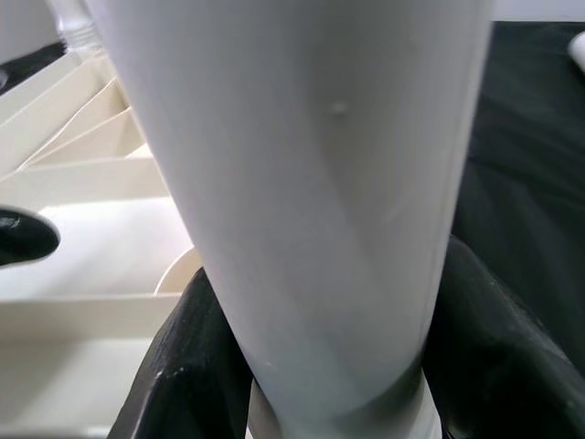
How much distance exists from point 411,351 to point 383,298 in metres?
0.015

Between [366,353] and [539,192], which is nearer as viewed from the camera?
[366,353]

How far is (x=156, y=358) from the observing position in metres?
0.058

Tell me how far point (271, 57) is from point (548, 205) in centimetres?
24.2

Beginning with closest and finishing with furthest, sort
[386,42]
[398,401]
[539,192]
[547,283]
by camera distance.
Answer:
[386,42] < [398,401] < [547,283] < [539,192]

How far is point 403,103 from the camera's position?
0.047m

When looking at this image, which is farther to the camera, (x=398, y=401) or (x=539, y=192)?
(x=539, y=192)

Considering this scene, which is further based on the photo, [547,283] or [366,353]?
[547,283]

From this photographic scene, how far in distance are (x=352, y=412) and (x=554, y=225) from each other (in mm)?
206

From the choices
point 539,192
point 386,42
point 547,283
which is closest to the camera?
point 386,42

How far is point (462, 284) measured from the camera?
0.061 m

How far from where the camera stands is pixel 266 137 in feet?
0.158

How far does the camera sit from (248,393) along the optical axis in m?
0.065

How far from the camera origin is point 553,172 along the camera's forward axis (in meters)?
0.255

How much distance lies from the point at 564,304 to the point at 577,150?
0.556 feet

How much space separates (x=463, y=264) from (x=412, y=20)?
0.136 ft

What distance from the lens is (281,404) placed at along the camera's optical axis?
65 mm

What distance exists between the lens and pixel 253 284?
5.3 centimetres

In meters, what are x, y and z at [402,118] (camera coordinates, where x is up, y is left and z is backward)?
(0.013, -0.014, -0.048)

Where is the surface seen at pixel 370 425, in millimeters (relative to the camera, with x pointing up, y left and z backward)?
(-37, -14, -65)

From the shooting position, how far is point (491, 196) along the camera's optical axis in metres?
0.233

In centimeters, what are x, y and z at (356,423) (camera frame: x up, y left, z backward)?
(-3.6, -1.1, -6.4)
